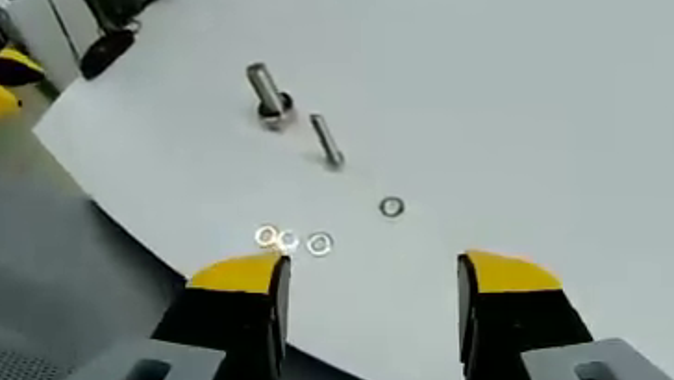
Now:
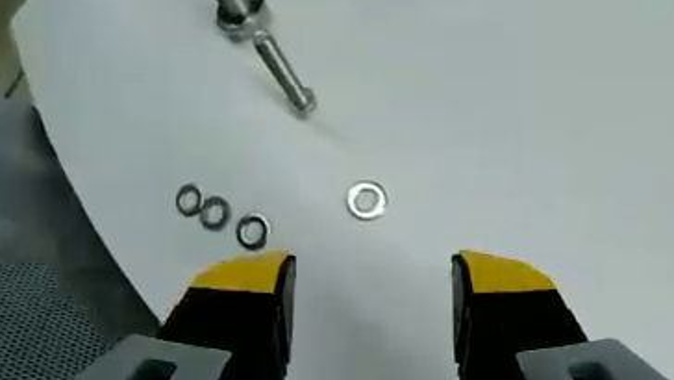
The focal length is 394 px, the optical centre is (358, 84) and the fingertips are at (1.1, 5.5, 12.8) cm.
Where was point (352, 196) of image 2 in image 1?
[382, 207]
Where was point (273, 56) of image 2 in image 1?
[322, 130]
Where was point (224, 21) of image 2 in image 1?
[264, 116]
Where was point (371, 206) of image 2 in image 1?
[396, 211]
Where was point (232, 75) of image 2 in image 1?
[276, 151]
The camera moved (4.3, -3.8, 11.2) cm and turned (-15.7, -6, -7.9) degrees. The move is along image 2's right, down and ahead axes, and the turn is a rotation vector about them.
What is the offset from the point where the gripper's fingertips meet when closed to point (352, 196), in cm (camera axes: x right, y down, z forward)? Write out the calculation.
In image 1: (382, 207)
Lens distortion: small
With the camera's turn undone = (382, 207) rotated by (15.7, 6, 7.9) degrees = (413, 101)
Shift in y = 101 − 196 = -95 px
Pixels from centre = 101 − 84 = 17 px
Depth = (focal length × move down − pixels from centre × move ahead) / shift = (394 × (-3.8) − 17 × 11.2) / (-95) = (-1497.2 − 190.4) / (-95) = -1687.6 / (-95) = 17.8 cm
Right of the camera = (x − centre x) × depth / focal length = (352 − 358) × 17.8 / 394 = -0.3 cm
Down from the camera = (y − centre y) × depth / focal length = (196 − 84) × 17.8 / 394 = 5.1 cm
Offset = (right, down, depth) − fingertips = (-0.3, 5.1, 17.8) − (1.1, 5.5, 12.8) = (-1.4, -0.4, 5.0) cm
Between the fingers? no
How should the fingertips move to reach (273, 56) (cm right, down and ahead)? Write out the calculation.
In image 1: (322, 130)
Lens distortion: small
With the camera's turn undone = (322, 130) rotated by (15.7, 6, 7.9) degrees = (365, 19)
Shift in x = 365 − 273 = 92 px
Pixels from centre = 365 − 358 = 7 px
Depth = (focal length × move right − pixels from centre × move ahead) / shift = (394 × 4.3 − 7 × 11.2) / 92 = (1694.2 − 78.4) / 92 = 1615.8 / 92 = 17.6 cm
Right of the camera = (x − centre x) × depth / focal length = (273 − 358) × 17.6 / 394 = -3.8 cm
Down from the camera = (y − centre y) × depth / focal length = (56 − 84) × 17.6 / 394 = -1.3 cm
Offset = (right, down, depth) − fingertips = (-3.8, -1.3, 17.6) − (1.1, 5.5, 12.8) = (-4.9, -6.8, 4.8) cm
Between the fingers? no
